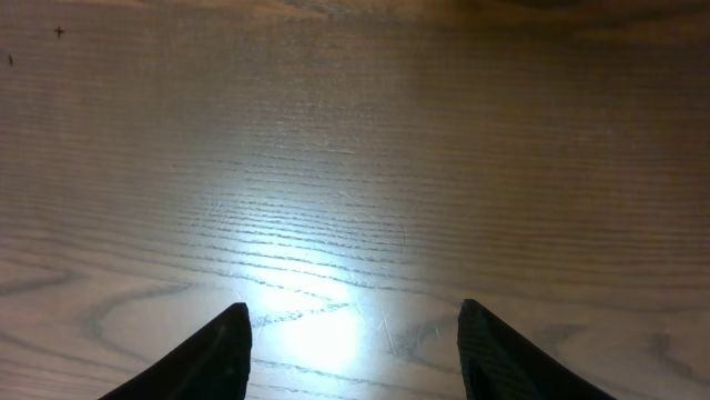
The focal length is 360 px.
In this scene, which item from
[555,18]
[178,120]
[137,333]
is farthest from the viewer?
[137,333]

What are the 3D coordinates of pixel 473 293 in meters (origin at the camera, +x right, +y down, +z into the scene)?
(0.082, 0.065, 0.244)

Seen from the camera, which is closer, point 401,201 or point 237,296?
point 401,201

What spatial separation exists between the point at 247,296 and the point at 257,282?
0.044 ft

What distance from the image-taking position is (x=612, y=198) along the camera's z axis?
0.726ft

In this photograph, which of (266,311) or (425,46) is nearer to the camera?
(425,46)

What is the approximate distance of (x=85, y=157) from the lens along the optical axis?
236 mm

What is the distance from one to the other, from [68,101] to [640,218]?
14.54 inches

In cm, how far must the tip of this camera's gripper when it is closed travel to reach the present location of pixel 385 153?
14.4

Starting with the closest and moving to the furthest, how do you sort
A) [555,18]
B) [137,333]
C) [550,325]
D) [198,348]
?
[198,348]
[555,18]
[550,325]
[137,333]

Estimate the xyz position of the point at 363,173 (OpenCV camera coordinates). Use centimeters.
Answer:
(0.7, -1.5, 22.7)

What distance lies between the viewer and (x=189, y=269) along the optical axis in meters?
0.252

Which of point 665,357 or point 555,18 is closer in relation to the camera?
point 555,18

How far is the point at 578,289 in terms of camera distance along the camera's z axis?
0.238 metres

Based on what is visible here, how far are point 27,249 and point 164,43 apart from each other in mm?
182

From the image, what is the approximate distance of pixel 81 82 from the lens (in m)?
0.223

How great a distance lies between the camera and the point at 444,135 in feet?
0.715

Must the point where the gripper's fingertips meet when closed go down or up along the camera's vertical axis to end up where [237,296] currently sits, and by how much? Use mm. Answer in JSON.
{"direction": "down", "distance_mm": 34}

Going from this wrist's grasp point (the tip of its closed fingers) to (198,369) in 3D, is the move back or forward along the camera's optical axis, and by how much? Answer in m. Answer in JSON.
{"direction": "back", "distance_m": 0.031}

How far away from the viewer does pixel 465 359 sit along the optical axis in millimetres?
90

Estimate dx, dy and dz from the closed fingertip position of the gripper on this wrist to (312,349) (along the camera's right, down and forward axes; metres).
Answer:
(-0.029, 0.076, 0.168)

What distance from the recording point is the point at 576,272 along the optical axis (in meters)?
0.235

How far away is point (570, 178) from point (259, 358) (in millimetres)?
248

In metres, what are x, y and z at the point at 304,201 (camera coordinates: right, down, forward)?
(-0.031, 0.002, 0.234)

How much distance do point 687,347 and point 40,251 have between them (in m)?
0.457

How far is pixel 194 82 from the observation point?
8.62 inches

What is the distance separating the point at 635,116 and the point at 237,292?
0.905 ft
